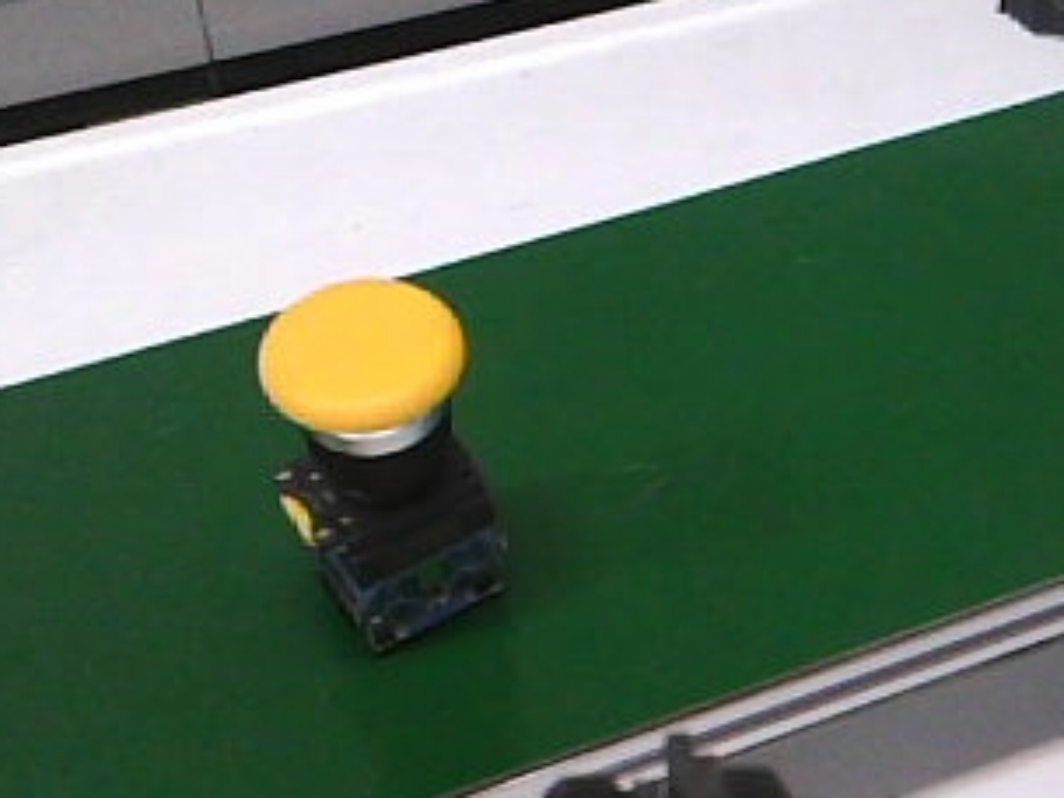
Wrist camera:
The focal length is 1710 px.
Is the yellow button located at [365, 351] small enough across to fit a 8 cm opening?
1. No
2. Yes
2.
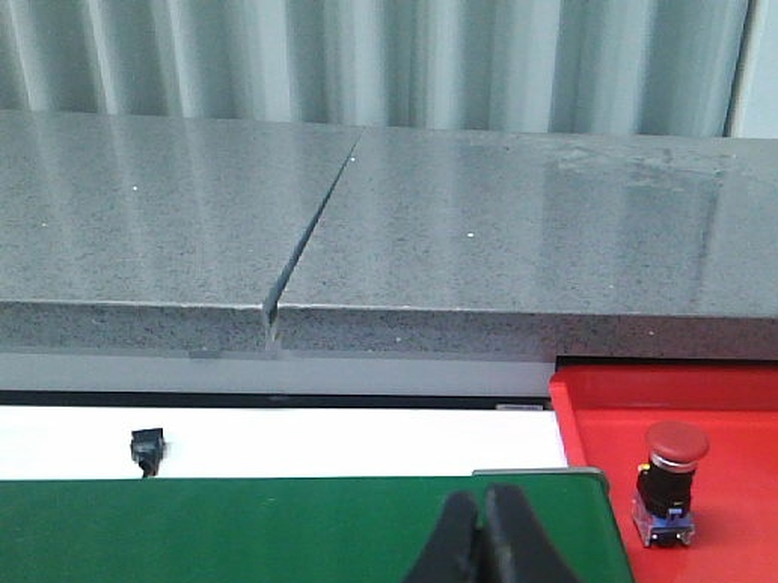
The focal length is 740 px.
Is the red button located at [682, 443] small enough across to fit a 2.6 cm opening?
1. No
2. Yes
1.
